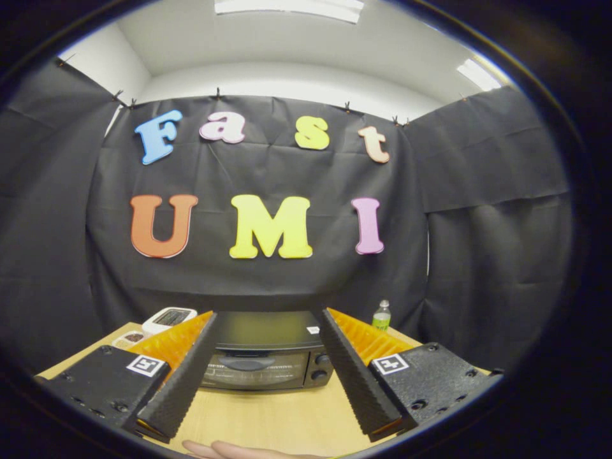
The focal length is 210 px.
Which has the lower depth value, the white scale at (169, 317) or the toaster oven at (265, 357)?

the toaster oven

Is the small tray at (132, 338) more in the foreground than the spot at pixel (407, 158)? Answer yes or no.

yes

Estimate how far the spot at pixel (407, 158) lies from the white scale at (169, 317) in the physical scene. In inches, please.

about 65.8 inches

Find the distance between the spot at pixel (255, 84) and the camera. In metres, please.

about 1.177 metres

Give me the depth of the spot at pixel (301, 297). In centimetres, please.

about 83.6 centimetres

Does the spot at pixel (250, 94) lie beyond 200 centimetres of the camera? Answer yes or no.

no

